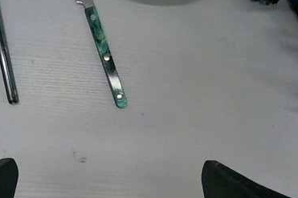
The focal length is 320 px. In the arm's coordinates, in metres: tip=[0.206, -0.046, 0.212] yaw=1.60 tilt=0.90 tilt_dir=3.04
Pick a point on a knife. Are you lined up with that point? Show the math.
Knife: at (101, 45)
Going straight down, the gripper lands at: (86, 147)
Error right in the image ≈ 0.015 m
Error up in the image ≈ 0.112 m
Image right, in the arm's axes = (cos(yaw), sin(yaw)) = (cos(1.60), sin(1.60)) = (-0.029, 1.000)
Image up, in the arm's axes = (-sin(yaw), cos(yaw)) = (-1.000, -0.029)
Move = error right * image right + error up * image up = 0.015 * (-0.029, 1.000) + 0.112 * (-1.000, -0.029) = (-0.112, 0.012) m
Goal = tip + move = (0.206, -0.046) + (-0.112, 0.012) = (0.094, -0.034) m
Length of the move = sqrt((-0.112)^2 + 0.012^2) = 0.113 m
Lined up (within 0.02 m)? 0.113 >= 0.02, so no
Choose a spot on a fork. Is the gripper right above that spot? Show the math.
Fork: at (0, 45)
Going straight down, the gripper lands at: (86, 147)
Error right in the image ≈ -0.090 m
Error up in the image ≈ 0.107 m
Image right, in the arm's axes = (cos(yaw), sin(yaw)) = (cos(1.60), sin(1.60)) = (-0.029, 1.000)
Image up, in the arm's axes = (-sin(yaw), cos(yaw)) = (-1.000, -0.029)
Move = error right * image right + error up * image up = -0.090 * (-0.029, 1.000) + 0.107 * (-1.000, -0.029) = (-0.104, -0.093) m
Goal = tip + move = (0.206, -0.046) + (-0.104, -0.093) = (0.102, -0.139) m
Length of the move = sqrt((-0.104)^2 + (-0.093)^2) = 0.140 m
Lined up (within 0.02 m)? 0.140 >= 0.02, so no
